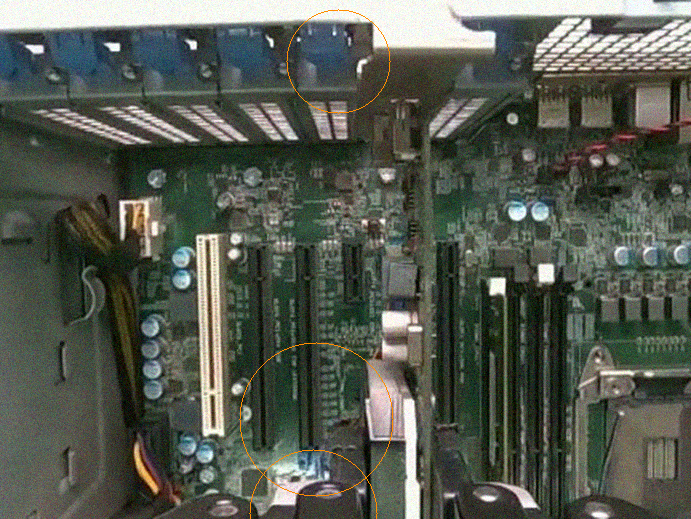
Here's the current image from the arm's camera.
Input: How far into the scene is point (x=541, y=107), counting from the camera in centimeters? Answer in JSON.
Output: {"value_cm": 25.5}
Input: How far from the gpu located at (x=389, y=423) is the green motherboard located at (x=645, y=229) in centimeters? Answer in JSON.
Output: {"value_cm": 18.8}
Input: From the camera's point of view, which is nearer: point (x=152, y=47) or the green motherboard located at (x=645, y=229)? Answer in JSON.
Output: {"value": "point (x=152, y=47)"}
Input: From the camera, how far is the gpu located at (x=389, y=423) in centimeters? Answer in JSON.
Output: {"value_cm": 13.9}
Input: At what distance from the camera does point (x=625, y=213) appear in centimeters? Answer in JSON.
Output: {"value_cm": 27.3}
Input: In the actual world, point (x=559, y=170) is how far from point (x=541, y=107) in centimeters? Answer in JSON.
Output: {"value_cm": 2.7}
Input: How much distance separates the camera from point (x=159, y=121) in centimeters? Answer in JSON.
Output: {"value_cm": 20.5}
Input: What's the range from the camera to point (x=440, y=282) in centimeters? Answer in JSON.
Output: {"value_cm": 27.3}
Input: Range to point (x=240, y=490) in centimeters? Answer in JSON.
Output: {"value_cm": 28.0}
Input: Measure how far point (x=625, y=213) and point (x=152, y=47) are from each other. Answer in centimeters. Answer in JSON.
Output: {"value_cm": 21.0}
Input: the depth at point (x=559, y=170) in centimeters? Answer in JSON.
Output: {"value_cm": 25.4}
